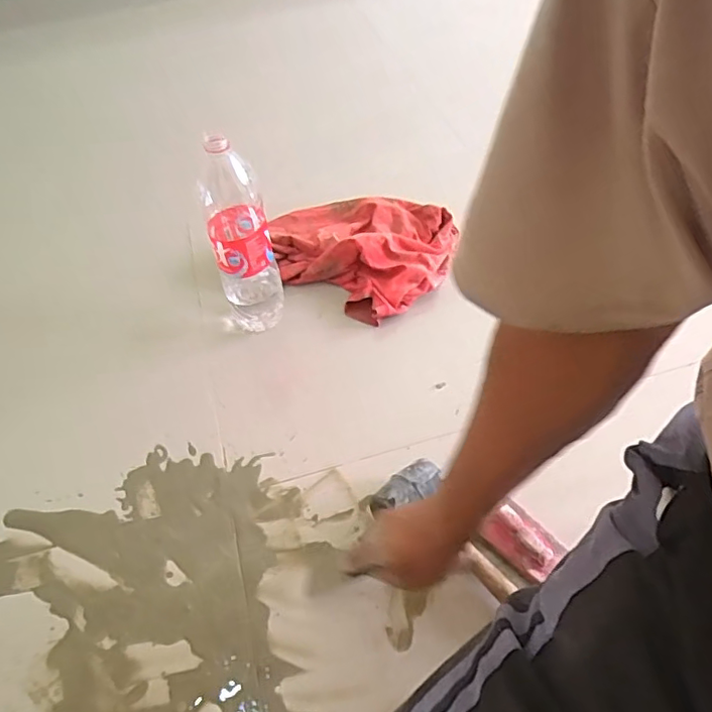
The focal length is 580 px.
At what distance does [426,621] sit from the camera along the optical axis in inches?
25.00

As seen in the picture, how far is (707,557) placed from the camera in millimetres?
317

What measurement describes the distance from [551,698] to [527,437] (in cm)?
16.9

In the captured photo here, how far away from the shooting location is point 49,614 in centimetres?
66.1

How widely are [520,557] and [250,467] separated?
13.86 inches

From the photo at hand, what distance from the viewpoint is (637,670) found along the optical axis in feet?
1.009

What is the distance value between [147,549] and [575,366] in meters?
0.557

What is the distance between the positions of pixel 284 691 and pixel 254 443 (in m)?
0.302

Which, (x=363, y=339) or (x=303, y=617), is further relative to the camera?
(x=363, y=339)

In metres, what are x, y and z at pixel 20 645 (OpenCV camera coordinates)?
(-0.372, 0.321, 0.643)

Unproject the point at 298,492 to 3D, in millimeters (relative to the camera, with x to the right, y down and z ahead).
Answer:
(-74, 173, 738)

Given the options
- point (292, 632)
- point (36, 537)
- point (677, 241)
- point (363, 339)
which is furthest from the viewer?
point (363, 339)

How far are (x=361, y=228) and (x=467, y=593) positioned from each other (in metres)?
0.604

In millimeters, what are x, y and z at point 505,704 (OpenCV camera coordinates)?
(84, 195, 328)

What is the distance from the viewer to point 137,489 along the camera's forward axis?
752 millimetres

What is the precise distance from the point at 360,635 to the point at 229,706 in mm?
149

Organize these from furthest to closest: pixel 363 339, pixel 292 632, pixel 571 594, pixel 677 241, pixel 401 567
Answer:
pixel 363 339, pixel 292 632, pixel 401 567, pixel 571 594, pixel 677 241

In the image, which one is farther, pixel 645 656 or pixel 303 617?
pixel 303 617

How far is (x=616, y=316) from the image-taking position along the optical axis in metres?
0.324

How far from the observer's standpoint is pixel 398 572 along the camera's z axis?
52.6 centimetres

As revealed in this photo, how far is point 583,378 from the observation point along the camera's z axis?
39.9cm

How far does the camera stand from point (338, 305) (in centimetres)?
94.7
